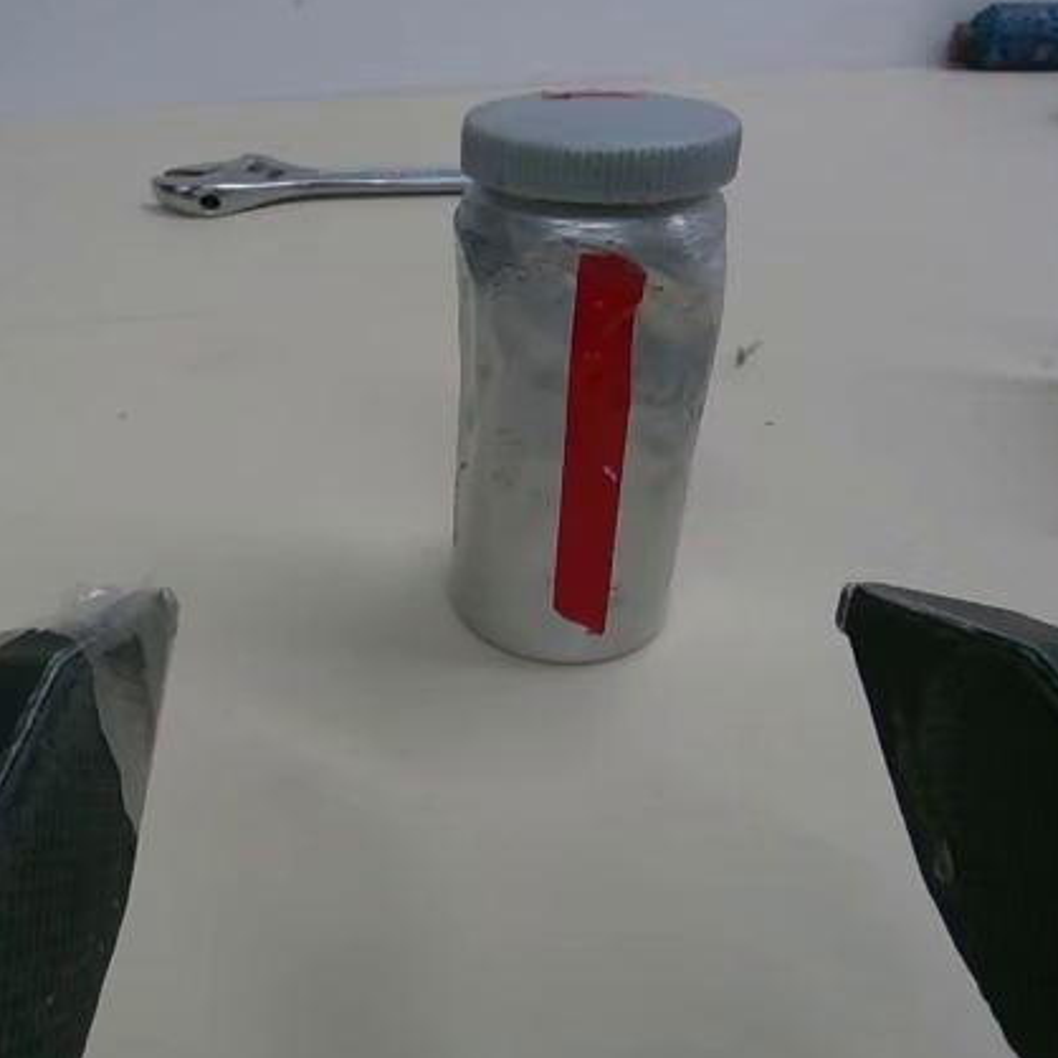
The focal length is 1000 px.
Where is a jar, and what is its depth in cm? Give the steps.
Location: (585, 421)
Edge pixels: (463, 368), (707, 386)
Span in the image = √((707 − 463)² + (386 − 368)²) = 245 px
Actual span ≈ 4.6 cm
Distance = focal length × actual span ÷ span in the image = 1000 × 4.6 ÷ 245 = 18.8 cm
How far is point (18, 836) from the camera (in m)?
0.06
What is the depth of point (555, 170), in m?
0.16
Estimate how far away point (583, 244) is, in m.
0.17
